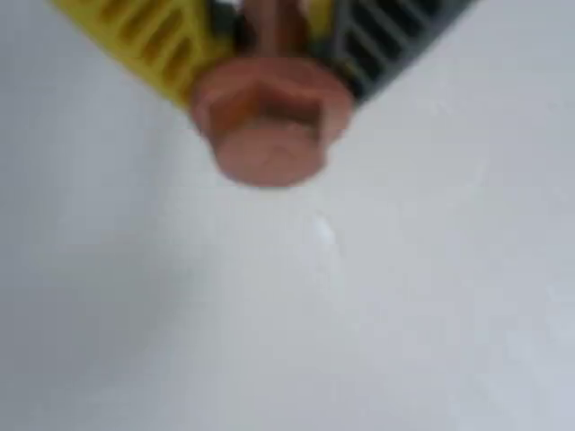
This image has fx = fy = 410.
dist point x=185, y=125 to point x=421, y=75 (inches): 3.3
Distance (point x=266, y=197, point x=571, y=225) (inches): 4.8
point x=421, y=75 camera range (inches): 5.6
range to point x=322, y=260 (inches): 6.6
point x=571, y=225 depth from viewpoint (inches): 6.4
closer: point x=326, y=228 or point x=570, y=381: point x=326, y=228
